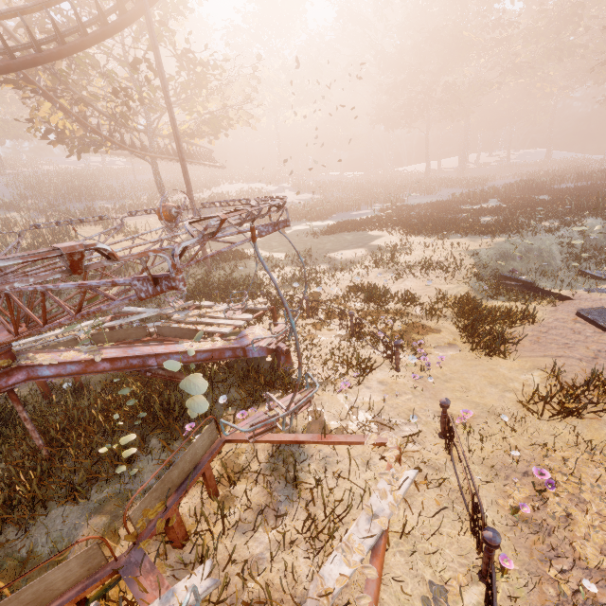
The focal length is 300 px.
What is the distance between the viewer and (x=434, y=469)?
14.9 feet

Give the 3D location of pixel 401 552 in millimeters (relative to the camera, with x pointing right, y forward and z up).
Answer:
(1175, 3598, -2962)

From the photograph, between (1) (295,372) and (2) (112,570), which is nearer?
(2) (112,570)

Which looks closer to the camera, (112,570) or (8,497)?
(112,570)

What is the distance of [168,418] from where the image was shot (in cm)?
637

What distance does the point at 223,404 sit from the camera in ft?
20.0

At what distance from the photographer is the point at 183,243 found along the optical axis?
1.93 meters

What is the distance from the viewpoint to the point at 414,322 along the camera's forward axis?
355 inches

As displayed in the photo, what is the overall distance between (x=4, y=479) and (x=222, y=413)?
12.2ft

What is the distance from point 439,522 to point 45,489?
6.13 meters

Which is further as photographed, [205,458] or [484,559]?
[205,458]

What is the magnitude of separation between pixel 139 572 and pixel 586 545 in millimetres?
4811

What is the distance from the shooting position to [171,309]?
10.0 m

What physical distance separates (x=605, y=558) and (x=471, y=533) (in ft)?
4.44

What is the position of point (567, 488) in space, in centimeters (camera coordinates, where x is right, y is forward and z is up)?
(351, 402, -245)

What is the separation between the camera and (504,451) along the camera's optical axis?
453 centimetres

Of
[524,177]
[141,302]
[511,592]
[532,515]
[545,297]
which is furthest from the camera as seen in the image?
[524,177]

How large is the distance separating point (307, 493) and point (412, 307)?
709 centimetres

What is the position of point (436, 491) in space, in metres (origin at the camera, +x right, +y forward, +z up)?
(1.86, 4.24, -2.64)

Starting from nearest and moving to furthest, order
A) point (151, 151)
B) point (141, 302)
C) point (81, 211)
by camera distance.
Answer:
point (141, 302) < point (151, 151) < point (81, 211)

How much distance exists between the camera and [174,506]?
380 centimetres

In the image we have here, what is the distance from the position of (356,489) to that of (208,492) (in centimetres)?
218

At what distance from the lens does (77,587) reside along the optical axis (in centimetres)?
308
